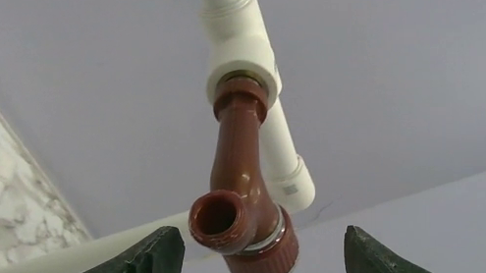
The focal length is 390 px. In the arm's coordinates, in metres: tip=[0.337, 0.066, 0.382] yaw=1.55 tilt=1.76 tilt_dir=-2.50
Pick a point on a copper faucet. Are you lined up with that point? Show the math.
Copper faucet: pixel (237, 220)
Spot straight below the gripper: (259, 235)
Error right in the image ~ -0.014 m
Error up in the image ~ -0.018 m (measured parallel to the ground, though from here the point appears above the landing spot)
Image right, in the arm's axes = (cos(yaw), sin(yaw)) = (cos(1.55), sin(1.55)) = (0.021, 1.000)
Image up, in the arm's axes = (-sin(yaw), cos(yaw)) = (-1.000, 0.021)
Move = error right * image right + error up * image up = -0.014 * (0.021, 1.000) + (-0.018) * (-1.000, 0.021) = (0.018, -0.014) m
Goal = tip + move = (0.337, 0.066) + (0.018, -0.014) = (0.355, 0.052) m
Distance to move = sqrt(0.018**2 + (-0.014)**2) = 0.023 m
Lined up (within 0.02 m)? 0.023 >= 0.02, so no
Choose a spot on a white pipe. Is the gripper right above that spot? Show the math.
White pipe: pixel (71, 260)
Spot straight below the gripper: (259, 235)
Error right in the image ~ 0.021 m (measured parallel to the ground, though from here the point appears left of the landing spot)
Error up in the image ~ 0.181 m (measured parallel to the ground, though from here the point appears below the landing spot)
Image right, in the arm's axes = (cos(yaw), sin(yaw)) = (cos(1.55), sin(1.55)) = (0.021, 1.000)
Image up, in the arm's axes = (-sin(yaw), cos(yaw)) = (-1.000, 0.021)
Move = error right * image right + error up * image up = 0.021 * (0.021, 1.000) + 0.181 * (-1.000, 0.021) = (-0.181, 0.025) m
Goal = tip + move = (0.337, 0.066) + (-0.181, 0.025) = (0.156, 0.091) m
Distance to move = sqrt((-0.181)**2 + 0.025**2) = 0.183 m
Lined up (within 0.02 m)? 0.183 >= 0.02, so no
